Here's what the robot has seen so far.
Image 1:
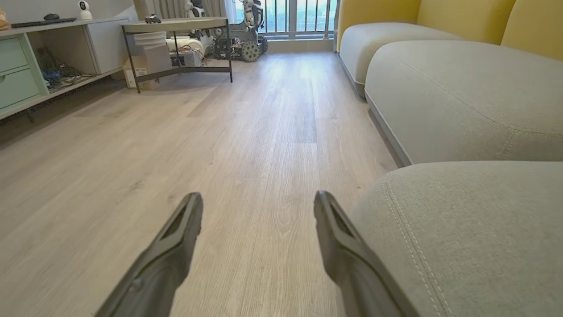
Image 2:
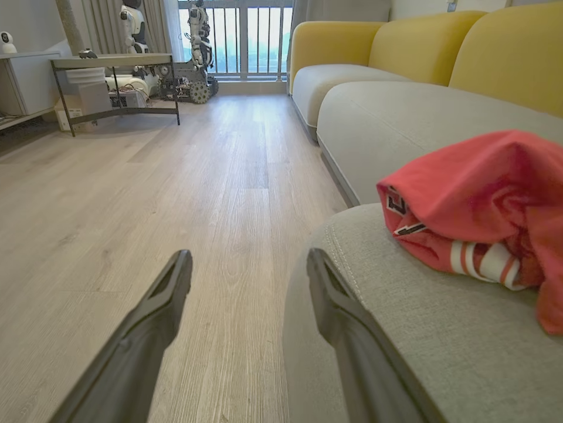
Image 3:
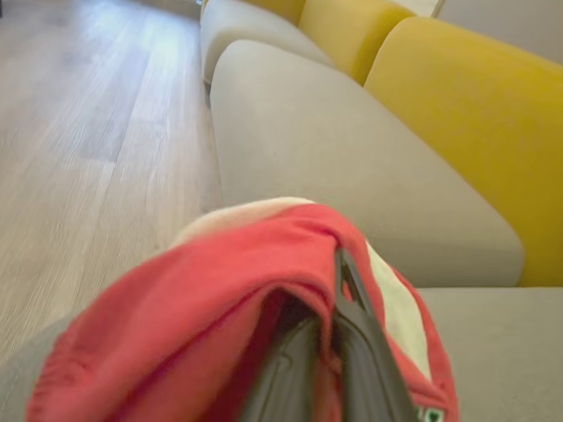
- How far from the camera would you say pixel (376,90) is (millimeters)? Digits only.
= 1337
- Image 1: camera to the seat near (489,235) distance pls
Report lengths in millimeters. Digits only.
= 267
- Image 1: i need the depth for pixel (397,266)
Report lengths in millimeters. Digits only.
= 280
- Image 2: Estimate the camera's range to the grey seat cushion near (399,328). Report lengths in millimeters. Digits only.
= 215
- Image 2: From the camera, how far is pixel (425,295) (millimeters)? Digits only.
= 231
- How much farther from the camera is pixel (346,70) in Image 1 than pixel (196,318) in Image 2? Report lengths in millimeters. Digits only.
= 1460
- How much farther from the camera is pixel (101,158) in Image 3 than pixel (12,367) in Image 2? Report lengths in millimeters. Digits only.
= 523
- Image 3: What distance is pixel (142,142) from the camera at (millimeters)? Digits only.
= 1139
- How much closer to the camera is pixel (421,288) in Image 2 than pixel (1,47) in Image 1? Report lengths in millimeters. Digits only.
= 925
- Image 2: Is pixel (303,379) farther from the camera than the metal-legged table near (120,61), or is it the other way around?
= metal-legged table near (120,61)
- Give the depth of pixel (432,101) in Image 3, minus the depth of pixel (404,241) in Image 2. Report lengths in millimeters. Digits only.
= 735
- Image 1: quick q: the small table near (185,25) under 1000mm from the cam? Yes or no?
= no
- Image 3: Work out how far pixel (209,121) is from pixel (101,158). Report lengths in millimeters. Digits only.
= 507
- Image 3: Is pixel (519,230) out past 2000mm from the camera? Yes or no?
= no
